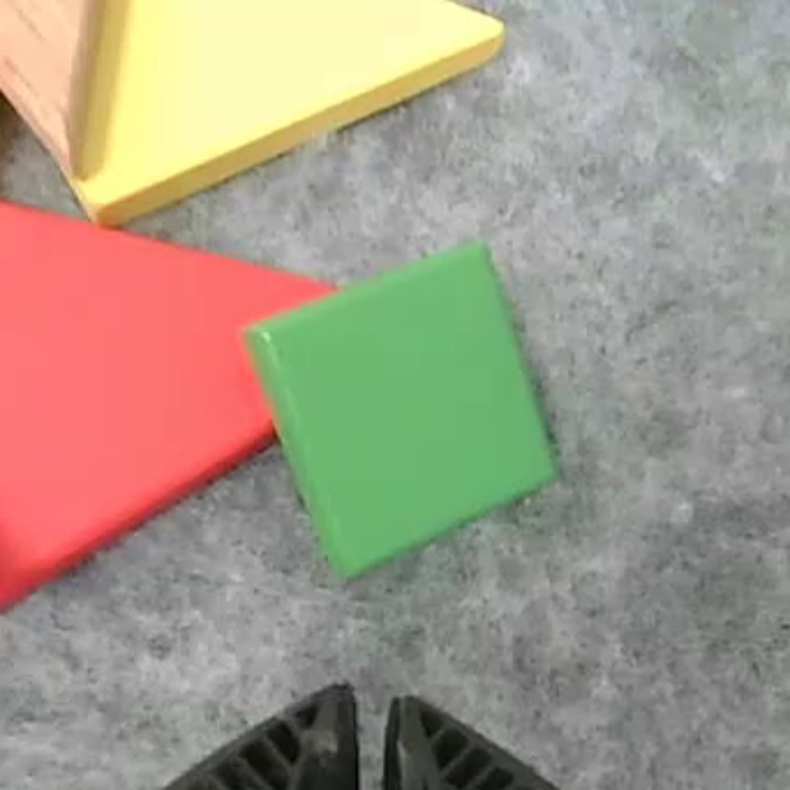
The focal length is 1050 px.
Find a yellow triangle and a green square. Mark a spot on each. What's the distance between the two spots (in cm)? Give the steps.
Yellow triangle: at (262, 79), depth ≈ 15.2 cm
Green square: at (403, 405), depth ≈ 13.5 cm
Offset in the image plane ≈ 5.3 cm
Depth offset = 15.2 − 13.5 = 1.7 cm
Total distance = √(offset in the image plane² + depth offset²) = √(5.3² + 1.7²) = 5.6 cm
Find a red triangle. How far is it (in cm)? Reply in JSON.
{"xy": [77, 393], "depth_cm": 13.6}
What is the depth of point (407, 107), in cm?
16.3
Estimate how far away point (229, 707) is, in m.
0.14
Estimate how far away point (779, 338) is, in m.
0.17
